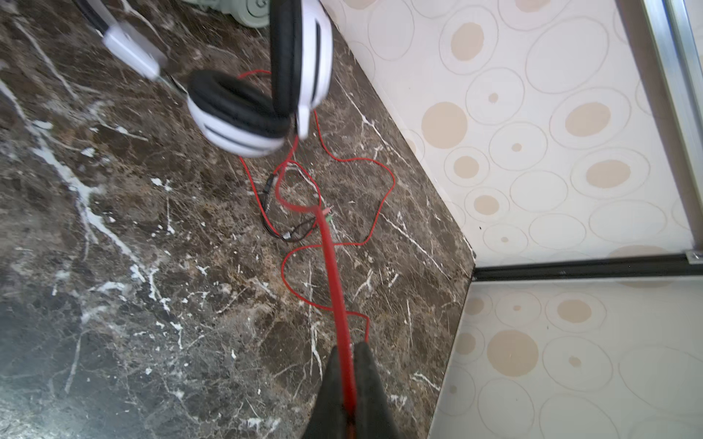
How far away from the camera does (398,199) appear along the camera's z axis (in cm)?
56.7

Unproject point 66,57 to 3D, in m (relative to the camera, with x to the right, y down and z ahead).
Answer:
(-0.308, -0.162, 0.267)

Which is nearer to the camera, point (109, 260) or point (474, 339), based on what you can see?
point (109, 260)

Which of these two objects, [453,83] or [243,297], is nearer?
[243,297]

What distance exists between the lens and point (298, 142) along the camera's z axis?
1.406 feet

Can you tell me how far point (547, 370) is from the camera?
49.4 centimetres

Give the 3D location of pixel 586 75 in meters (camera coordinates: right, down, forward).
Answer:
(0.387, -0.218, 0.405)

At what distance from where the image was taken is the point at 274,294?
1.151ft

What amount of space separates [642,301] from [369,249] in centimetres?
54.0

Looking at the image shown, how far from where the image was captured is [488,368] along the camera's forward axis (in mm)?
566

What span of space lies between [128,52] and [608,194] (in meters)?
0.742

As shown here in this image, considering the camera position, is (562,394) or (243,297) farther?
(562,394)

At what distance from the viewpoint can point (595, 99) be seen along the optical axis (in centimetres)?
41.5

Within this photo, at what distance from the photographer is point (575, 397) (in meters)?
0.441

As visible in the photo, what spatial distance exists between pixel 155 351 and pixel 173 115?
10.39 inches

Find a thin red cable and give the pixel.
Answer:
[337,281]

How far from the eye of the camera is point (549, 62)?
41.9 cm

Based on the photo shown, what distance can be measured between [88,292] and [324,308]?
10.72 inches
